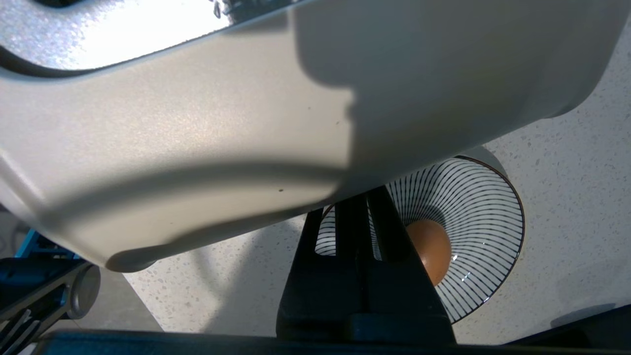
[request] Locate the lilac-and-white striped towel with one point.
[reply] Lilac-and-white striped towel not visible
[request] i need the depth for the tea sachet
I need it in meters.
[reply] Tea sachet not found
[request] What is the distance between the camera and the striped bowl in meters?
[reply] 0.262 m
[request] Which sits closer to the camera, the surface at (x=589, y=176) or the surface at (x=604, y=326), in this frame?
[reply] The surface at (x=589, y=176)
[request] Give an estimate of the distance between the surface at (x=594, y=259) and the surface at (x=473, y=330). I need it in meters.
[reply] 0.142 m
